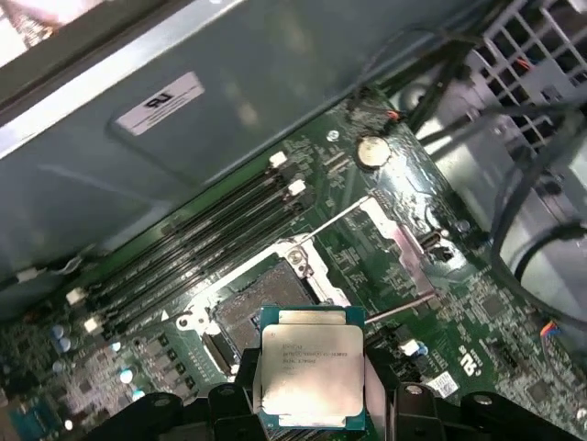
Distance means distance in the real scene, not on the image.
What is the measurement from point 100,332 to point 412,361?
18.9 cm

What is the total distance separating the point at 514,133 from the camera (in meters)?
0.24

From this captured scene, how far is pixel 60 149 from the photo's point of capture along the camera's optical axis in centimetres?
11.5

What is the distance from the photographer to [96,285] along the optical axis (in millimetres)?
229

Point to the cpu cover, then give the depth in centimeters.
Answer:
[404, 243], 23.0 centimeters

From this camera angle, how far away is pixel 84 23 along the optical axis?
0.09m

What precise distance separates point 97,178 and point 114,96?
0.163ft

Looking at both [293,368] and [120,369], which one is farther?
[120,369]

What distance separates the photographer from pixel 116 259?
0.23 metres

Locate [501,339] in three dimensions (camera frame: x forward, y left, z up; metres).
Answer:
(0.226, -0.132, -0.072)

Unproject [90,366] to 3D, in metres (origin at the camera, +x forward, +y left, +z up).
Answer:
(0.230, 0.128, -0.090)

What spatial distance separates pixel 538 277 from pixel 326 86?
187 mm

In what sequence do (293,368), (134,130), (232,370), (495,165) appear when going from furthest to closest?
(495,165)
(232,370)
(293,368)
(134,130)

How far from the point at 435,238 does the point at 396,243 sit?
2.4 cm

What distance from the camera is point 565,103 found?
198 millimetres

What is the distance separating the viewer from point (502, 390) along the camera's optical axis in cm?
22.3

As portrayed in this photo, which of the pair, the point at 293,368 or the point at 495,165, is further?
the point at 495,165

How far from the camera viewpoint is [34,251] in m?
0.17
